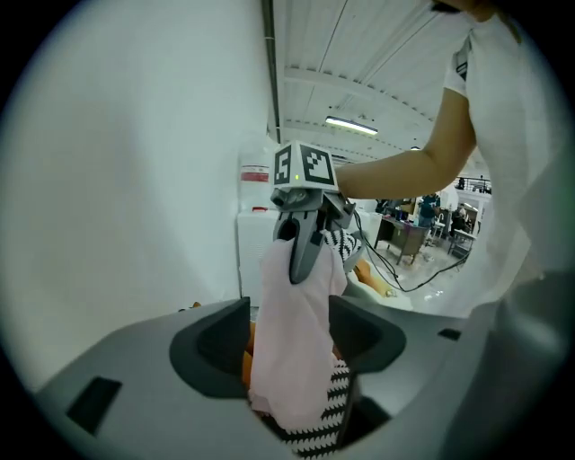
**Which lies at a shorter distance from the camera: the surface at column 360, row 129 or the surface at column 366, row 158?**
surface at column 360, row 129

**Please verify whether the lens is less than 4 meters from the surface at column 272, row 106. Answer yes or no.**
Yes

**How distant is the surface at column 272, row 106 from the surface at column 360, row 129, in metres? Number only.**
1.89

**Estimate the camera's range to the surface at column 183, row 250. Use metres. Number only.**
0.39

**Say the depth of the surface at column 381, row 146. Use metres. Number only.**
3.39

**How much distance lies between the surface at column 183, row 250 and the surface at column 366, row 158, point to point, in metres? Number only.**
6.28

